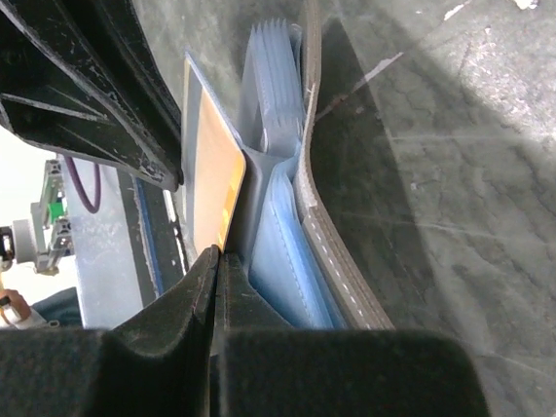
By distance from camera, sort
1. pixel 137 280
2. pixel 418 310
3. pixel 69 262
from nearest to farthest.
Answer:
pixel 418 310 → pixel 137 280 → pixel 69 262

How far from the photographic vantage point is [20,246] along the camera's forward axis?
949mm

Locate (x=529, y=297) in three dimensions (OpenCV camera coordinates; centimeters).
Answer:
(6.8, 2.4, 12.1)

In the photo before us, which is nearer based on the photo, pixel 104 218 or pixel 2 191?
pixel 104 218

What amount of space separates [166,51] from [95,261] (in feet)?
1.264

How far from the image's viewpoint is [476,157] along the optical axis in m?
0.128

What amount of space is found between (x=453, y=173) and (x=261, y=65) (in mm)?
69

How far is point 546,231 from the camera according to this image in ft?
0.381

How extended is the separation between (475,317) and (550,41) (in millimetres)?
78

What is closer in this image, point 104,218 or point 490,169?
point 490,169

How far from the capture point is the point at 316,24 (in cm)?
15.5

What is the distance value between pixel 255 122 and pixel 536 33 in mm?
77

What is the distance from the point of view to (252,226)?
131mm

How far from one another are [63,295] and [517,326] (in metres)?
1.140

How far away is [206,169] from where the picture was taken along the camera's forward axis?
14.3cm

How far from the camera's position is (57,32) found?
140 millimetres

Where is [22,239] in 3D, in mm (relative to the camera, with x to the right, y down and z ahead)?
(-612, 74, 953)

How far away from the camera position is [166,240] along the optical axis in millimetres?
344

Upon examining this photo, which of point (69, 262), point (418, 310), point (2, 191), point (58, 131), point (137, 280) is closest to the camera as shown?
point (418, 310)

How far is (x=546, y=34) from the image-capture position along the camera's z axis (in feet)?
0.364

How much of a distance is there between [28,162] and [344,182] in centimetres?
271.1

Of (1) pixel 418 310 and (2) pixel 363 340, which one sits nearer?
(2) pixel 363 340

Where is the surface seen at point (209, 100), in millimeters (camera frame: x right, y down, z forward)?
(-22, -34, 133)
